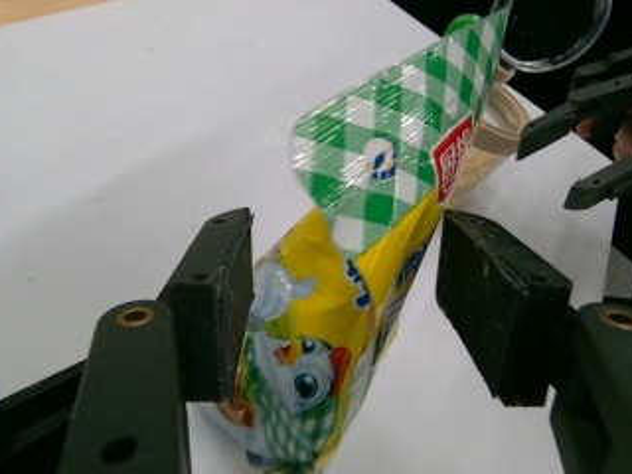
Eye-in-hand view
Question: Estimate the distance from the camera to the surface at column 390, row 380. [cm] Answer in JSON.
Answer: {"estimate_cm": 27.0}

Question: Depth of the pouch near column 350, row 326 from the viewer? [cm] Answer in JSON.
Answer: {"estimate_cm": 14.4}

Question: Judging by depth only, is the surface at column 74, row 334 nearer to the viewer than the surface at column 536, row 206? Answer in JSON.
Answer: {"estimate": true}

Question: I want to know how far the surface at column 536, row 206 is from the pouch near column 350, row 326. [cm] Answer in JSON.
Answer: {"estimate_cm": 37.2}

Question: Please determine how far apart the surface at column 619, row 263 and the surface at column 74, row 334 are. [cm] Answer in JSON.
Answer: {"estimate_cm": 175.7}

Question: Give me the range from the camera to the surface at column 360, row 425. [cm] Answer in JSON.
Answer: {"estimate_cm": 24.6}

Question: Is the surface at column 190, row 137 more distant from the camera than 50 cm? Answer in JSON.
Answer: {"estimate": false}

